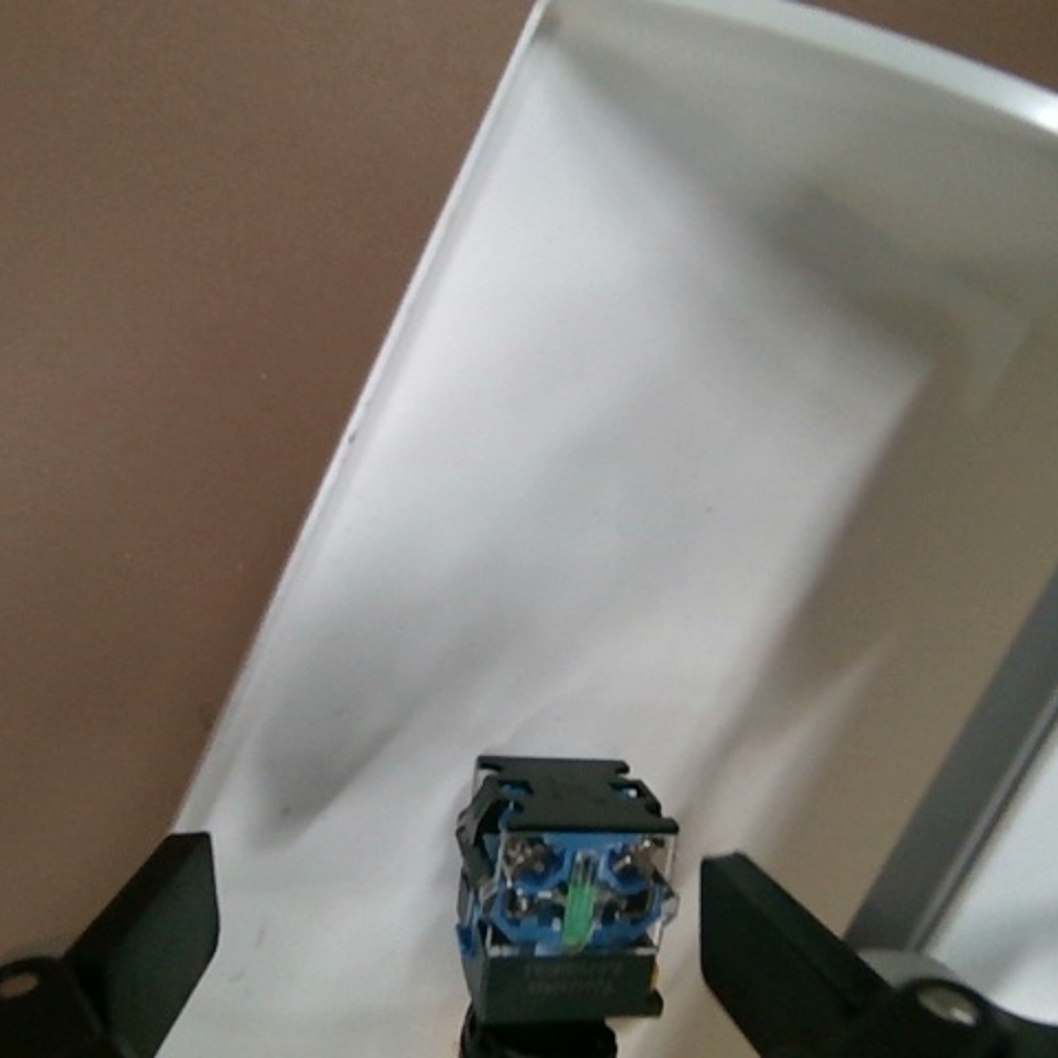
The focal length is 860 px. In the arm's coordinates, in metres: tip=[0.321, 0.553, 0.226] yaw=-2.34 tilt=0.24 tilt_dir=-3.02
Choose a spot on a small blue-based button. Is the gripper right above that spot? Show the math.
Small blue-based button: pixel (569, 913)
Where the gripper would land: (465, 842)
Offset right in the image ~ 0.016 m
Offset up in the image ~ -0.004 m
Image right, in the arm's axes = (cos(yaw), sin(yaw)) = (cos(-2.34), sin(-2.34)) = (-0.696, -0.718)
Image up, in the arm's axes = (-sin(yaw), cos(yaw)) = (0.718, -0.696)
Move = offset right * image right + offset up * image up = 0.016 * (-0.696, -0.718) + (-0.004) * (0.718, -0.696) = (-0.014, -0.009) m
New position = tip + move = (0.321, 0.553) + (-0.014, -0.009) = (0.307, 0.544) m
Distance to move = sqrt((-0.014)**2 + (-0.009)**2) = 0.017 m
Lined up (within 0.02 m)? 0.017 < 0.02, so yes
